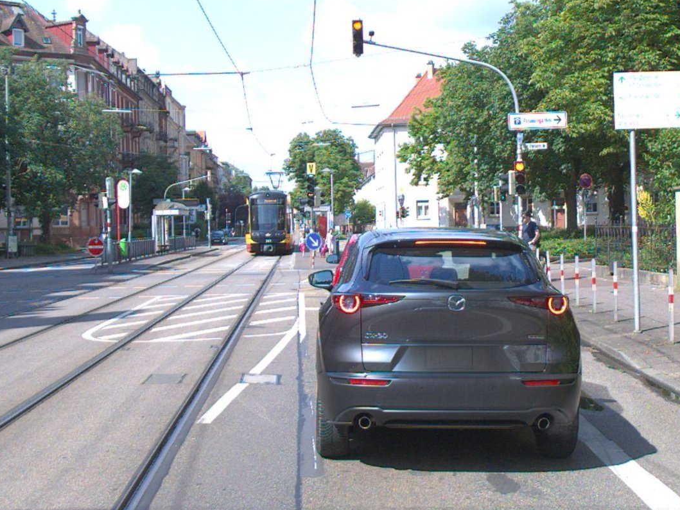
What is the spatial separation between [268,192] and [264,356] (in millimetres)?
45410

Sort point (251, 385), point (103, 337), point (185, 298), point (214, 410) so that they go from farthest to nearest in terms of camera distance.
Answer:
point (185, 298) > point (103, 337) > point (251, 385) > point (214, 410)

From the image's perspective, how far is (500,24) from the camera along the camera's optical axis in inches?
1756

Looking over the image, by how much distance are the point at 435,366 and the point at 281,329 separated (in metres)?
9.47

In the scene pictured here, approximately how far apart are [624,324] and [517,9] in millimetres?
40620

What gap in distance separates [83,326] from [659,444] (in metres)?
11.5

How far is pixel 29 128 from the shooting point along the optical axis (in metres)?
62.8

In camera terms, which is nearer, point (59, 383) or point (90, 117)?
point (59, 383)

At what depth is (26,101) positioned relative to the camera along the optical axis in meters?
67.3

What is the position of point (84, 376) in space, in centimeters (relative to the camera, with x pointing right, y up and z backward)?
(-277, -125, -1148)

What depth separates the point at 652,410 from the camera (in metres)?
9.01

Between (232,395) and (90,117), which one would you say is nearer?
(232,395)

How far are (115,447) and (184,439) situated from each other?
1.58ft

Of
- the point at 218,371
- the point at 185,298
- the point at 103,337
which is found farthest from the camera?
the point at 185,298

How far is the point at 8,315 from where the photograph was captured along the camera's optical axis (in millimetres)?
20353

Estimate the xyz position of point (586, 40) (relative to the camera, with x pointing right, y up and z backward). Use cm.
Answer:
(791, 655, -3275)

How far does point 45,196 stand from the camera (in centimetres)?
7387

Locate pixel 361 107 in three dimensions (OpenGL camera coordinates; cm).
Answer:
(126, 827, -6083)

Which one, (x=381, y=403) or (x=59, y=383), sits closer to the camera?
(x=381, y=403)

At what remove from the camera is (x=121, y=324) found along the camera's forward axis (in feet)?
57.3

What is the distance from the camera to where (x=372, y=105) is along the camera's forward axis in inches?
2397

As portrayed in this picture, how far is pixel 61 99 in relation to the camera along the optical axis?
7297cm

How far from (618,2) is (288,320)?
22.2 meters
